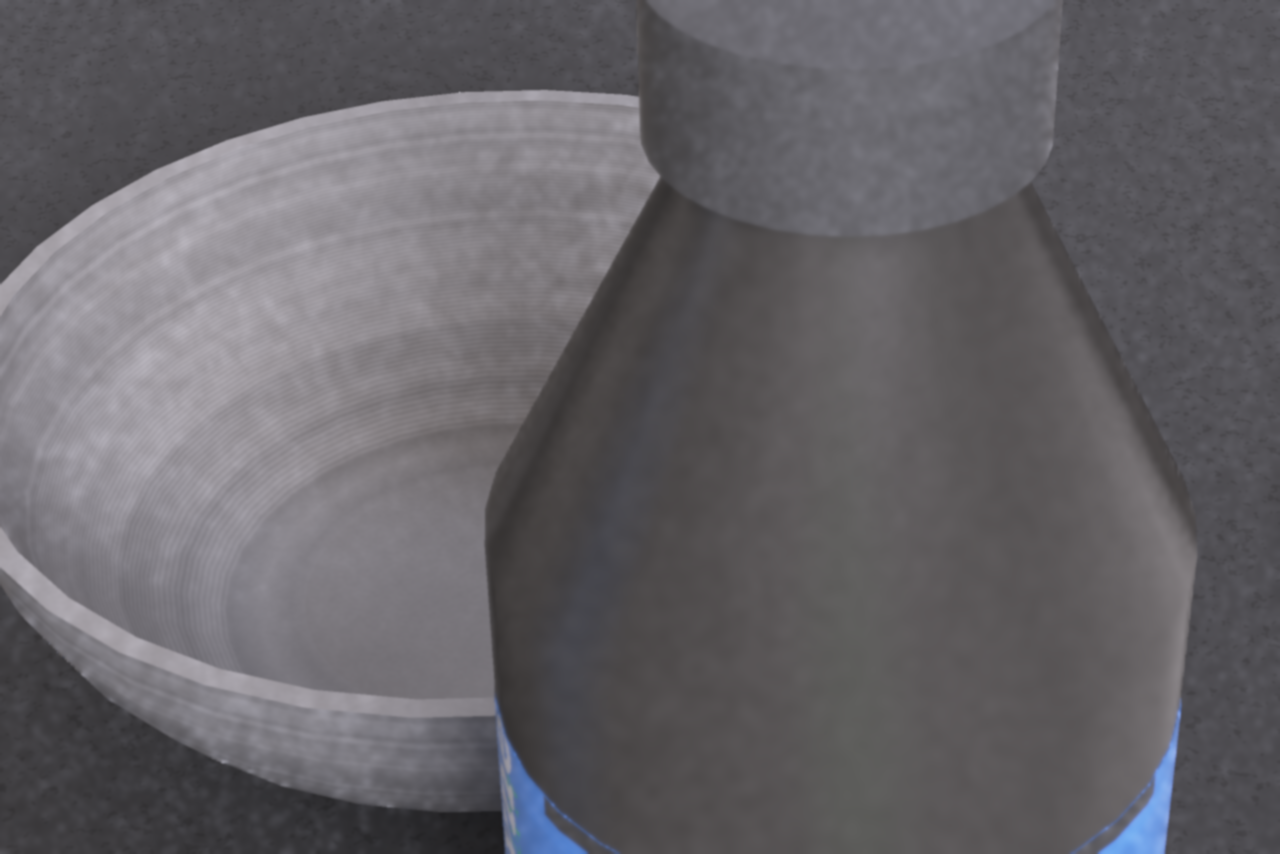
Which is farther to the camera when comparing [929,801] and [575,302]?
[575,302]

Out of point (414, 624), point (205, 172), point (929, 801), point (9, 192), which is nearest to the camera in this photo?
point (929, 801)

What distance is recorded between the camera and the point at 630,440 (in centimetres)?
21.0

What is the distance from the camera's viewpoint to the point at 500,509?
0.226 metres

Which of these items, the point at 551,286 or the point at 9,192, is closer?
the point at 551,286

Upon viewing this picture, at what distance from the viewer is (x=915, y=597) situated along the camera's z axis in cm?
20.5

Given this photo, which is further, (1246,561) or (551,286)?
(551,286)

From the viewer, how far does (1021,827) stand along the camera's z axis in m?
0.215

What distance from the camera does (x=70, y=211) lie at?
1.581 ft

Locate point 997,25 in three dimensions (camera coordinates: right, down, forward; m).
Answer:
(0.024, -0.027, 0.193)

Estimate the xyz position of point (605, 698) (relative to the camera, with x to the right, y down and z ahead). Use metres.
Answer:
(-0.003, 0.020, 0.212)

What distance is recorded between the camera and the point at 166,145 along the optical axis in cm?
49.9

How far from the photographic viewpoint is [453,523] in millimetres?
403

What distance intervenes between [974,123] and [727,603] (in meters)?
0.039

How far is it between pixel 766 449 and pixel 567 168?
8.91 inches

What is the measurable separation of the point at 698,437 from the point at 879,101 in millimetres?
30

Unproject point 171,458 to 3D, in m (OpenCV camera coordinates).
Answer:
(-0.066, 0.004, 0.401)

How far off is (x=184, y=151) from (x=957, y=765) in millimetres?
315

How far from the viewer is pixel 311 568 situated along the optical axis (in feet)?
1.299

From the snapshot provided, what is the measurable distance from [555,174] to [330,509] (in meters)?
0.062

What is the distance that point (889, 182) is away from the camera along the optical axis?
0.194 metres

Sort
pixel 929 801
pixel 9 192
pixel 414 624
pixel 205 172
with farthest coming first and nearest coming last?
pixel 9 192 → pixel 205 172 → pixel 414 624 → pixel 929 801

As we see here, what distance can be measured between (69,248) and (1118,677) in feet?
0.716
